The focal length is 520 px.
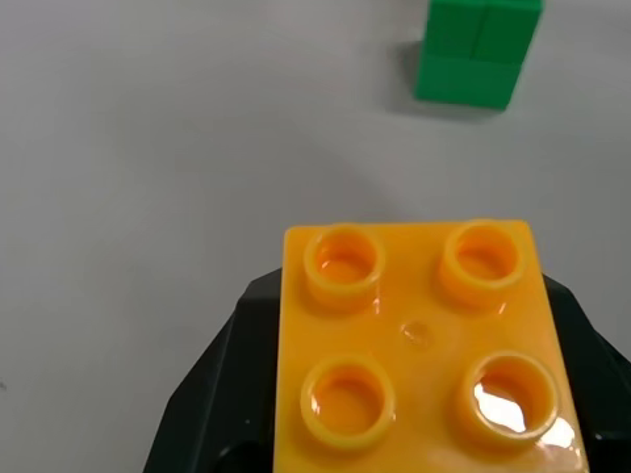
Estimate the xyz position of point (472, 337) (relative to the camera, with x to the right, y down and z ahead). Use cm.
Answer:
(2.0, 1.3, 6.3)

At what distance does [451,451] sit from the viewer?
0.185 ft

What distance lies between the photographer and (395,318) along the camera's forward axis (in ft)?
0.213

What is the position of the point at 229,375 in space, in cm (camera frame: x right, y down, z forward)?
(-1.1, 1.8, 6.6)

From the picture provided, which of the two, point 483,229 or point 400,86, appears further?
point 400,86

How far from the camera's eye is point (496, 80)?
0.153 metres

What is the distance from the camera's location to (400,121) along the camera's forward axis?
15.8 cm

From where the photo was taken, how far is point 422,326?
6.4 centimetres

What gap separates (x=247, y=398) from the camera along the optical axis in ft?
0.206

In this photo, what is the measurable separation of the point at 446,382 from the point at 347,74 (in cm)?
13.0

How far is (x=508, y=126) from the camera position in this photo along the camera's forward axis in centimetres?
15.5

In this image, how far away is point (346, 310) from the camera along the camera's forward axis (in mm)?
65

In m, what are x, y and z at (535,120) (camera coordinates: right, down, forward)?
(0.067, -0.036, 0.155)

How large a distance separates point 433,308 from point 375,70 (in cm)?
12.2

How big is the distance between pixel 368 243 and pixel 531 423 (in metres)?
0.029

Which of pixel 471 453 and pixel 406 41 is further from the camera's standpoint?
pixel 406 41

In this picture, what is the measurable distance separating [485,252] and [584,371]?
0.020 meters

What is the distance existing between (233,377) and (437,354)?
0.084 ft

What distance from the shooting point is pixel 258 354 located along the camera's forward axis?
6.9 centimetres

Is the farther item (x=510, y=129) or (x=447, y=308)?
(x=510, y=129)
